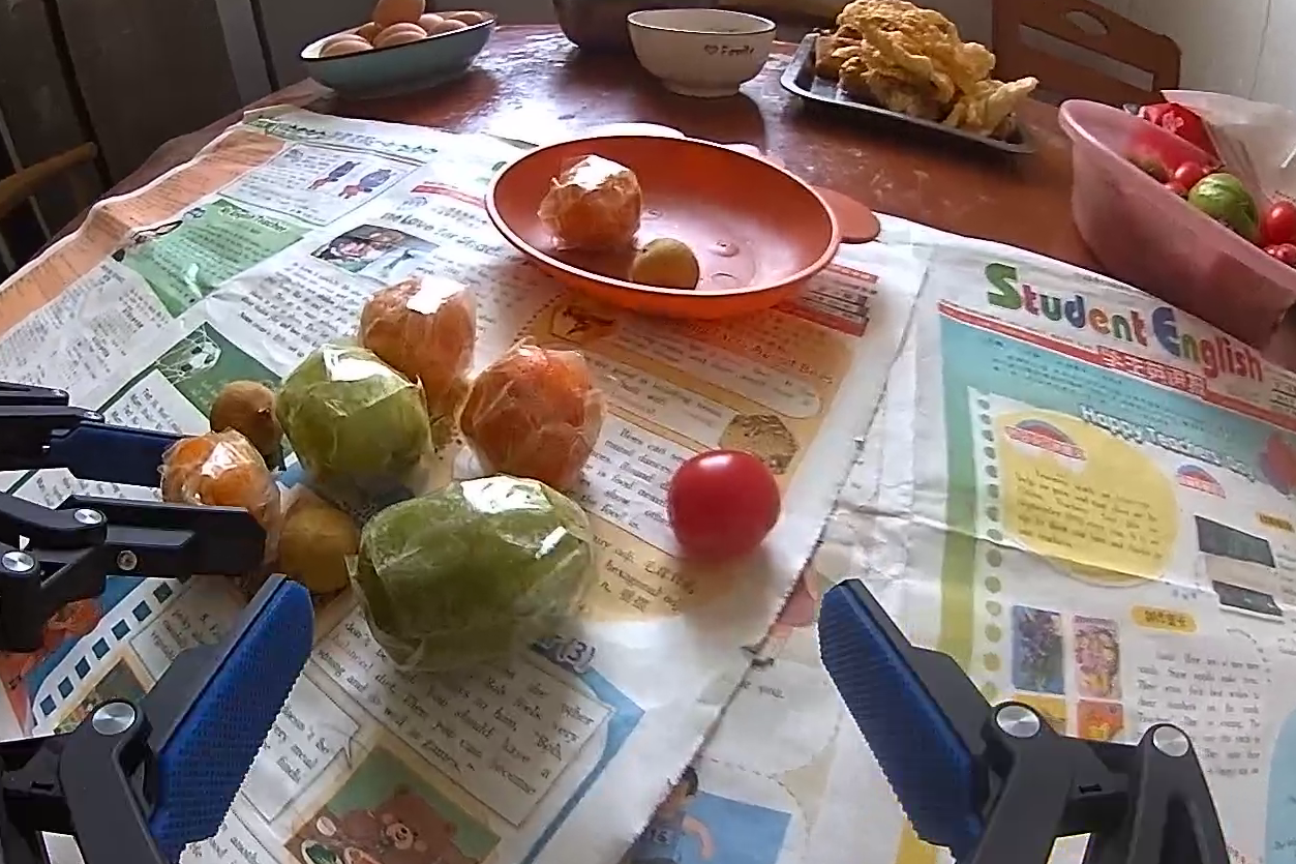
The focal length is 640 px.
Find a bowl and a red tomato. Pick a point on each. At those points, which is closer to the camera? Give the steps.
Bowl: at (701, 52), depth ≈ 39.1 cm
Red tomato: at (724, 496), depth ≈ 15.1 cm
Compare the depths: 15.1 < 39.1
Closer: red tomato
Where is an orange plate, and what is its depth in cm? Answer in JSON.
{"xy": [758, 230], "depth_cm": 26.9}
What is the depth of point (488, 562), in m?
0.12
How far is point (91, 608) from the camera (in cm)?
15.6
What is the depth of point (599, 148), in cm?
30.4
